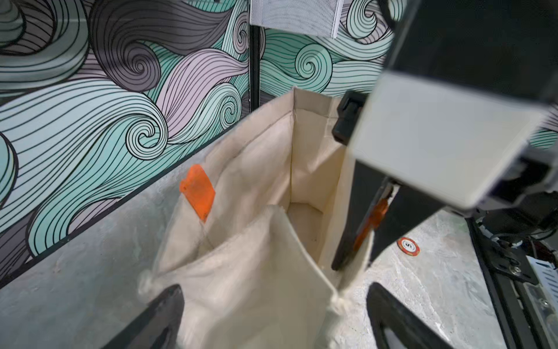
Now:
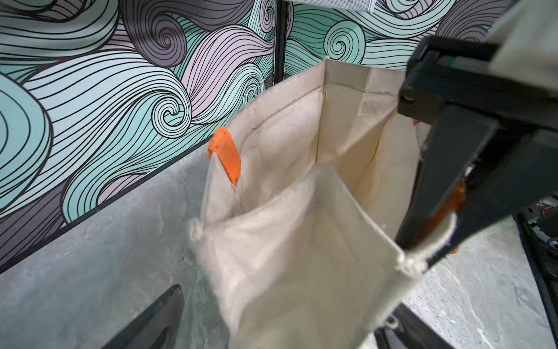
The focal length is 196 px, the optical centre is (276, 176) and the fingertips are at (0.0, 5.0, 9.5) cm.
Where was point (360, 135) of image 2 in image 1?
[328, 154]
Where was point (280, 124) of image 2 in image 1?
[257, 148]
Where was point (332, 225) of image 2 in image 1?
[288, 255]
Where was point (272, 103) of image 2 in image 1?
[250, 131]
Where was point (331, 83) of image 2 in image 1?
[299, 108]
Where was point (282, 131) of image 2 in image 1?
[260, 155]
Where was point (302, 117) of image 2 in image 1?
[277, 140]
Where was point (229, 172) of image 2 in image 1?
[197, 209]
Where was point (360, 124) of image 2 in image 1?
[327, 145]
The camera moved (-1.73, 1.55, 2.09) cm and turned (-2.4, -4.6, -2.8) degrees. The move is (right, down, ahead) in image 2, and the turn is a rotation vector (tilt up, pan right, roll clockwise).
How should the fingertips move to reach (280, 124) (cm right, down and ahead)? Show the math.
Match in image 1: (257, 148)
Lens distortion: small, but non-square pixels can throw off triangulation
Depth ≈ 24.5 cm
Right of the camera ≈ 0.5 cm
Down from the camera ≈ -6.2 cm
From the fingertips = (right, down, depth) - fingertips = (0.5, -6.2, 24.5) - (0.0, 5.0, 9.5) = (0.5, -11.2, 15.0) cm
Between the fingers? no
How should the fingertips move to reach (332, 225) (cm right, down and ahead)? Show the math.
Match in image 1: (288, 255)
Lens distortion: small
With the camera's turn undone = (288, 255) rotated by (2.4, 4.6, 2.8) degrees = (300, 247)
Disparity in x = 300 - 332 = -32 px
Pixels from centre = 300 - 276 = 24 px
Depth = (focal length * move right - pixels from centre * move ahead) / disparity = (196 * (-1.73) - 24 * 2.09) / (-32) = (-339.08 - 50.16) / (-32) = -389.24 / (-32) = 12.2 cm
Right of the camera ≈ 3.5 cm
Down from the camera ≈ 2.9 cm
From the fingertips = (right, down, depth) - fingertips = (3.5, 2.9, 12.2) - (0.0, 5.0, 9.5) = (3.5, -2.1, 2.7) cm
Between the fingers? no
